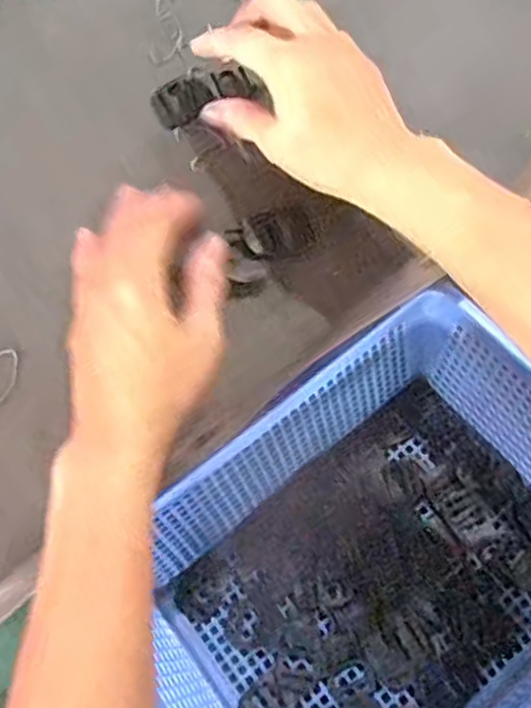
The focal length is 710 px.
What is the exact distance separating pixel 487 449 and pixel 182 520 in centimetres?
22.2

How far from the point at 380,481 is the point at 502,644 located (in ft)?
0.419

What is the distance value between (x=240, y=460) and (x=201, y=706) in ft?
0.517

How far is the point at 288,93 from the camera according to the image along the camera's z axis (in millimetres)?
354

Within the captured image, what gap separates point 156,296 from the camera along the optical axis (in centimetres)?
33.6

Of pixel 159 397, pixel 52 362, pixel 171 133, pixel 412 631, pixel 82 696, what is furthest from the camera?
pixel 412 631

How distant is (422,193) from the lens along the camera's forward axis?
0.337 metres

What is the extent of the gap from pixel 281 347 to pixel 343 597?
0.192 m

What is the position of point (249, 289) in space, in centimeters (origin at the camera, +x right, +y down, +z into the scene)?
(-0.9, -3.6, 38.9)

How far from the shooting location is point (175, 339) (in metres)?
0.329

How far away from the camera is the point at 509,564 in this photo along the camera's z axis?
1.578 feet

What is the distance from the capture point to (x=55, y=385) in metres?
0.378

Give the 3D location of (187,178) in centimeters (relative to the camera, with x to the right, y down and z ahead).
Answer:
(-4.5, -10.3, 40.9)

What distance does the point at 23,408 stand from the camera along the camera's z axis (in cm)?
37.5

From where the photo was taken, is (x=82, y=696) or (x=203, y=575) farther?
(x=203, y=575)

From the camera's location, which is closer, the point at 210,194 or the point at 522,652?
the point at 210,194

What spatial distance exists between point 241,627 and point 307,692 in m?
0.058

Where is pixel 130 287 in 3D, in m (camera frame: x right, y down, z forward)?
(-0.064, -0.032, 0.334)

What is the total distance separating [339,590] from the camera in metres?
0.477

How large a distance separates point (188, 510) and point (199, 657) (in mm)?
94

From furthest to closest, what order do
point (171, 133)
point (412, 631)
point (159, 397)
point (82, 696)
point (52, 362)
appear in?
point (412, 631), point (171, 133), point (52, 362), point (159, 397), point (82, 696)

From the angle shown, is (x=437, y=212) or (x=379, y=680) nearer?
(x=437, y=212)

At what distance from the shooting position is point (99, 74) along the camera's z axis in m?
0.437
